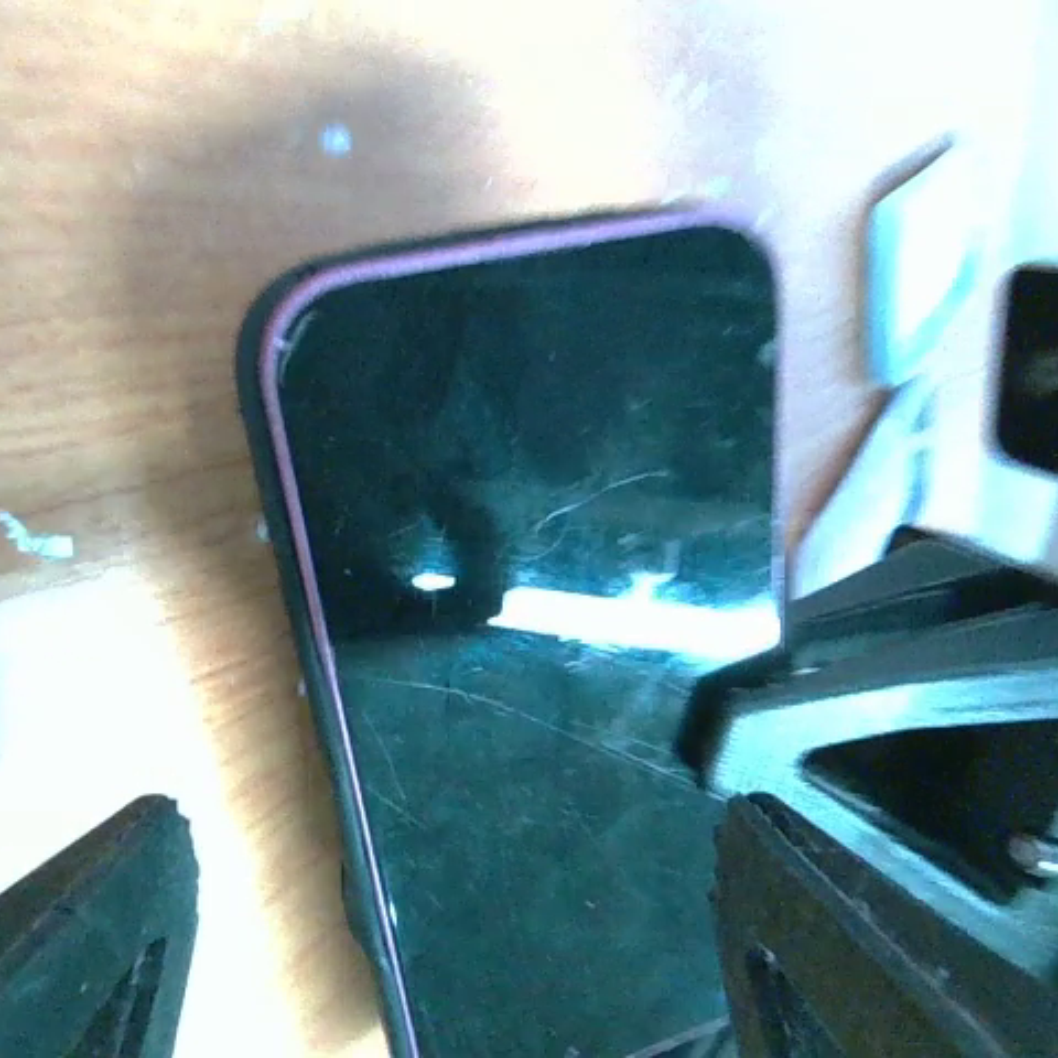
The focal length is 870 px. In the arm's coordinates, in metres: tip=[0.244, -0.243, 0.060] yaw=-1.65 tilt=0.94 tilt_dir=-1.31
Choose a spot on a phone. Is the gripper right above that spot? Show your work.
Phone: at (510, 424)
Spot straight below the gripper: (193, 742)
Offset right in the image ≈ 0.021 m
Offset up in the image ≈ 0.046 m
Image right, in the arm's axes = (cos(yaw), sin(yaw)) = (cos(-1.65), sin(-1.65)) = (-0.079, -0.997)
Image up, in the arm's axes = (-sin(yaw), cos(yaw)) = (0.997, -0.079)
Move = offset right · image right + offset up · image up = 0.021 · (-0.079, -0.997) + 0.046 · (0.997, -0.079) = (0.044, -0.025) m
New position = tip + move = (0.244, -0.243) + (0.044, -0.025) = (0.288, -0.268) m
Length of the move = √(0.044² + (-0.025)²) = 0.051 m
Lined up (within 0.02 m)? 0.051 ≥ 0.02, so no
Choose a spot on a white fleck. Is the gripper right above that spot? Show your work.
White fleck: at (45, 545)
Spot straight below the gripper: (193, 742)
Offset right in the image ≈ -0.020 m
Offset up in the image ≈ 0.032 m
Image right, in the arm's axes = (cos(yaw), sin(yaw)) = (cos(-1.65), sin(-1.65)) = (-0.079, -0.997)
Image up, in the arm's axes = (-sin(yaw), cos(yaw)) = (0.997, -0.079)
Move = offset right · image right + offset up · image up = -0.020 · (-0.079, -0.997) + 0.032 · (0.997, -0.079) = (0.033, 0.017) m
New position = tip + move = (0.244, -0.243) + (0.033, 0.017) = (0.277, -0.226) m
Length of the move = √(0.033² + 0.017²) = 0.037 m
Lined up (within 0.02 m)? 0.037 ≥ 0.02, so no
